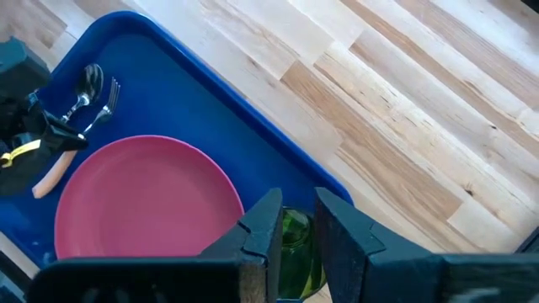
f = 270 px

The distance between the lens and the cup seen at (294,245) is 357 mm.
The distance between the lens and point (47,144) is 268 mm.
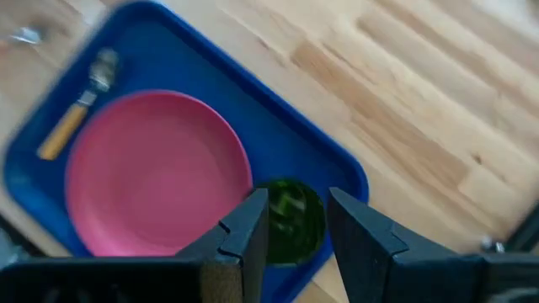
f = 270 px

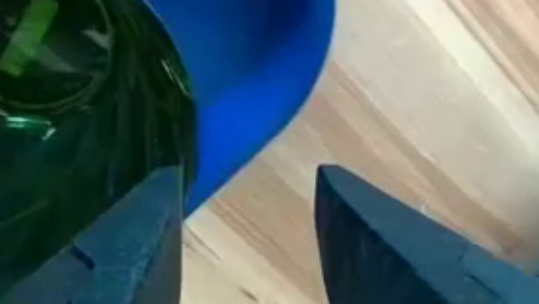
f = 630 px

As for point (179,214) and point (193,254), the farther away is point (193,254).
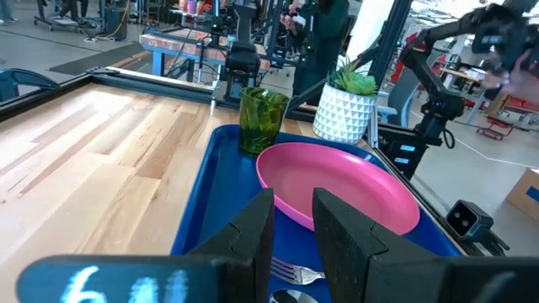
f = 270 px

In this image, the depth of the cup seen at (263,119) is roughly 488 mm.
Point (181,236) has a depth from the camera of 287 mm.
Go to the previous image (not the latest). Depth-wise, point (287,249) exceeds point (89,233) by 215 mm.
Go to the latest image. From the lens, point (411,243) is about 64 mm away.
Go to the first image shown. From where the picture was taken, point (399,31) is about 359 mm away.
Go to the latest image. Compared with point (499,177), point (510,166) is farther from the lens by 451 mm.
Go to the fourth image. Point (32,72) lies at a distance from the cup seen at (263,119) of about 464 mm.
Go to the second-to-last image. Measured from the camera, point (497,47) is 280 mm away.
